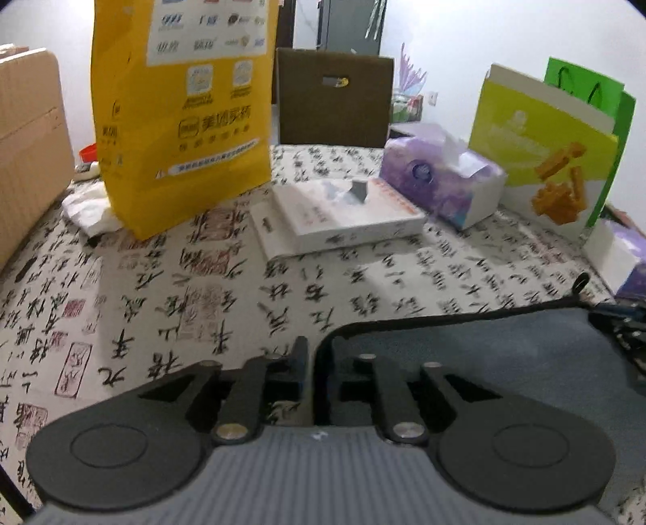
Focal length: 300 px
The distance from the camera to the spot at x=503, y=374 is 6.3 inches.
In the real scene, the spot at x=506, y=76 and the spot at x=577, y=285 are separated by 11.0 inches, point to point.
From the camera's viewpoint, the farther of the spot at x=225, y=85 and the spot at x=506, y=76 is the spot at x=506, y=76.
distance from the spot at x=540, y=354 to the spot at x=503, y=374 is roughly 1.8 inches
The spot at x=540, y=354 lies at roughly 6.8 inches from the camera.
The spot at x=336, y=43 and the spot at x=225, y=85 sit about 110.2 inches from each other.
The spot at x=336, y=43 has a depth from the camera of 87.3 inches.
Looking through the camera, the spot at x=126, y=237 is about 10.1 inches away.
